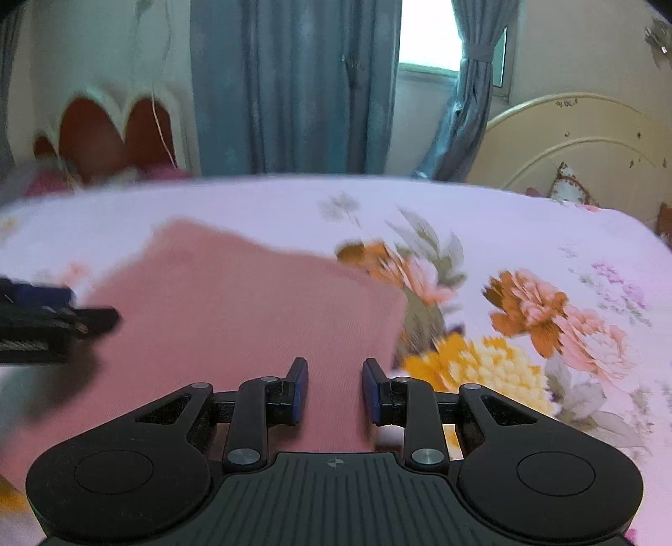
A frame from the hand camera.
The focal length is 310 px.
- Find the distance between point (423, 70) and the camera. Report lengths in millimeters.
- 995 mm
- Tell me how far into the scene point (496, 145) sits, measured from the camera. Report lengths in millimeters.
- 1058 mm
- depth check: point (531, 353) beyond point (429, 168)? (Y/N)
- N
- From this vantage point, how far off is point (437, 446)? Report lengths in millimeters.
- 60 mm
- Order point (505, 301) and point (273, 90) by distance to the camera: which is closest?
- point (505, 301)
